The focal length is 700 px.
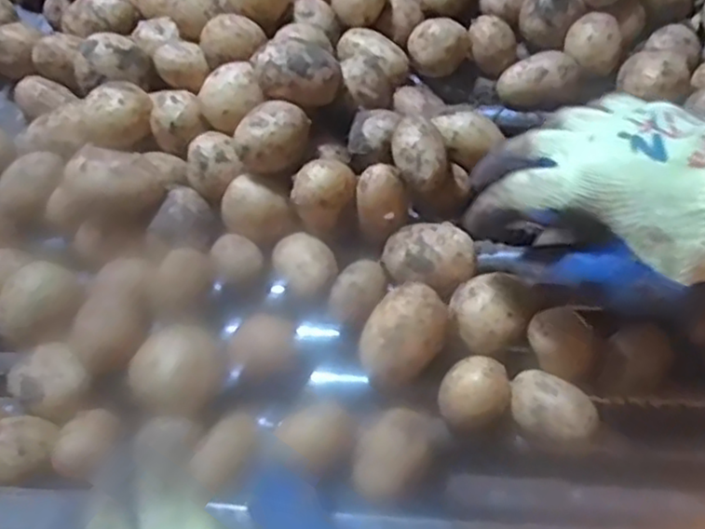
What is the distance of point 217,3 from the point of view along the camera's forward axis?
1.709ft

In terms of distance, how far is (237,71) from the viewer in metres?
0.468

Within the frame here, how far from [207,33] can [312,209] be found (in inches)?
6.49

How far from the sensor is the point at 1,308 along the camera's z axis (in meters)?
0.434

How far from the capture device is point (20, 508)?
37.2 centimetres

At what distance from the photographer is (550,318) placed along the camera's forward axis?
0.391 meters

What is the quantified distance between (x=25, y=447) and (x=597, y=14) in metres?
0.469

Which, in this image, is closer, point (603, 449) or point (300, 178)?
point (603, 449)

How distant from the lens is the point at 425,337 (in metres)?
0.403

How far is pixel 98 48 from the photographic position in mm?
519

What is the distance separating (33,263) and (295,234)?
16.4 centimetres

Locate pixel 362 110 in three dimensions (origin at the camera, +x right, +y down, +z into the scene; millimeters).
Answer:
(7, -106, 484)

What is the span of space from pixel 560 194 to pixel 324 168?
163mm

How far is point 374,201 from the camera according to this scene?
0.446 metres

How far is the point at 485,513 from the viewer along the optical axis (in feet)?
1.265

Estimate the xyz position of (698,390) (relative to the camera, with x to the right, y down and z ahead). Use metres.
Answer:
(0.203, 0.074, 0.407)

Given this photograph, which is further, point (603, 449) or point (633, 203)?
point (603, 449)

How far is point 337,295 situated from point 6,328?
0.203m

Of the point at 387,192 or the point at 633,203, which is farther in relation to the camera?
the point at 387,192

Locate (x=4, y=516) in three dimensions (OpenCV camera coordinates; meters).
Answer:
(-0.180, 0.130, 0.369)

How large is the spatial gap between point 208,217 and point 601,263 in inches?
10.40

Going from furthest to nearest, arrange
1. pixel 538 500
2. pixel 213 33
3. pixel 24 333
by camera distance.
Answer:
pixel 213 33 → pixel 24 333 → pixel 538 500

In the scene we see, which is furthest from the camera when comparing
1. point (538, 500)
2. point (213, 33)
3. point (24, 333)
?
point (213, 33)
